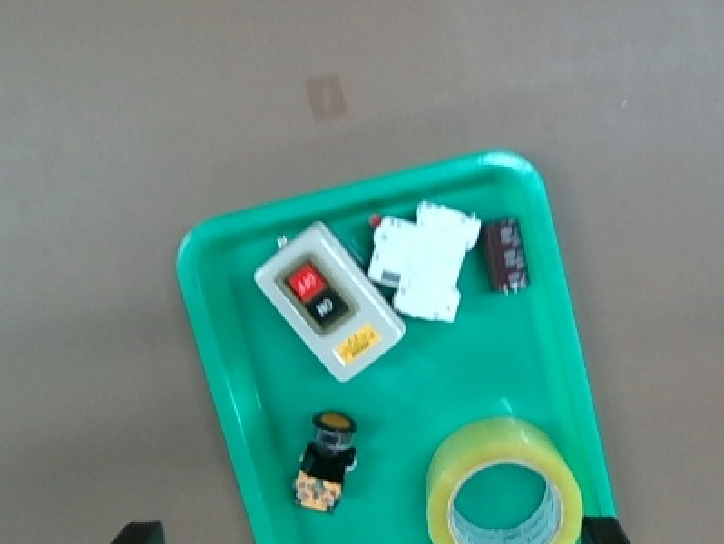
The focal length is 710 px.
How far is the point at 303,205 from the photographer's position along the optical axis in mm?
491

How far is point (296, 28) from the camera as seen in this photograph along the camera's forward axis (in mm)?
500

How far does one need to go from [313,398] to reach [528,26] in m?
0.314

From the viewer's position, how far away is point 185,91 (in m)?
0.511

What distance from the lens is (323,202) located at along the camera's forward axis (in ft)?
1.606

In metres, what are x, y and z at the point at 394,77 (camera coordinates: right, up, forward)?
(0.024, 0.139, 0.501)

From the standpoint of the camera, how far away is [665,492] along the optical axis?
1.748 feet

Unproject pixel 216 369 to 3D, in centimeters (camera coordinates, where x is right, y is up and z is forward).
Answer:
(-10.1, -6.8, 50.6)

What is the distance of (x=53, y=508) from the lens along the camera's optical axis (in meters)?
0.559

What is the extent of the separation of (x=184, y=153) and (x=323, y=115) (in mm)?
104

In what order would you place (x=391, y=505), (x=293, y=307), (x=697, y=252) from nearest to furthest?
(x=293, y=307), (x=697, y=252), (x=391, y=505)

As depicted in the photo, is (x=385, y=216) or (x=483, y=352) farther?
(x=483, y=352)

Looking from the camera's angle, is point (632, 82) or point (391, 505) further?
point (391, 505)

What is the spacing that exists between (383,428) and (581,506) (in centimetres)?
15.4

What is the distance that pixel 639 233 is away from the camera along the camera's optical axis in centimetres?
50.6

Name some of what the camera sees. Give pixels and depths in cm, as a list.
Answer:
- green tray (227, 369): 51.0 cm

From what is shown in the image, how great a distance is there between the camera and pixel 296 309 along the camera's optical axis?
0.472 meters

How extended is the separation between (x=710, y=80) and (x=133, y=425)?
1.637 feet
